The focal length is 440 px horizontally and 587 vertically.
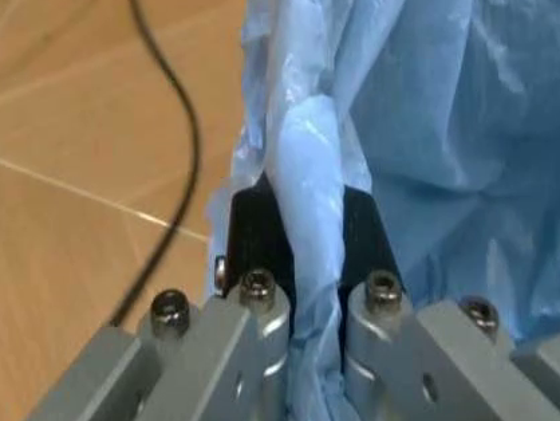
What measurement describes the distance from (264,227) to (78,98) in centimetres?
36.2

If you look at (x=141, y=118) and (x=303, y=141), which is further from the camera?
(x=141, y=118)

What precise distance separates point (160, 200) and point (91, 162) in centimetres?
6.9

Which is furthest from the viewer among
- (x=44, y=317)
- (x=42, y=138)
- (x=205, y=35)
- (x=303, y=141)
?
(x=205, y=35)

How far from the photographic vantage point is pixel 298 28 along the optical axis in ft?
0.354

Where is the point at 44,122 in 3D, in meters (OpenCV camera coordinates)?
(-0.217, -0.061, 0.389)

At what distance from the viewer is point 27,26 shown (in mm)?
434

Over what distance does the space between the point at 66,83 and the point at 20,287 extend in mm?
160

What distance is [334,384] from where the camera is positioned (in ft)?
0.343

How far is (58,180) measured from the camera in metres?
0.367

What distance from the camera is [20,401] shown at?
0.295 meters

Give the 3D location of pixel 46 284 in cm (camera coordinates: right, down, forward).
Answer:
(-18.0, 4.3, 32.9)

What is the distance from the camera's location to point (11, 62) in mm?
413

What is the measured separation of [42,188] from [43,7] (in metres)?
0.180

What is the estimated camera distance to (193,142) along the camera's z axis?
398 millimetres

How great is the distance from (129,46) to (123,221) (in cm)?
15.7

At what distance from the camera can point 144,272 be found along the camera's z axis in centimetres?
34.4

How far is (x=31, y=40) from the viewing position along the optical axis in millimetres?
426

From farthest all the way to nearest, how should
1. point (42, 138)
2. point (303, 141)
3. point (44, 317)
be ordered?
point (42, 138), point (44, 317), point (303, 141)

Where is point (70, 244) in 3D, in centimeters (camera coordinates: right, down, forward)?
(-16.9, 2.1, 34.4)

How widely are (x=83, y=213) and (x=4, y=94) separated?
13.5 cm

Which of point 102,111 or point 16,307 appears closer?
point 16,307
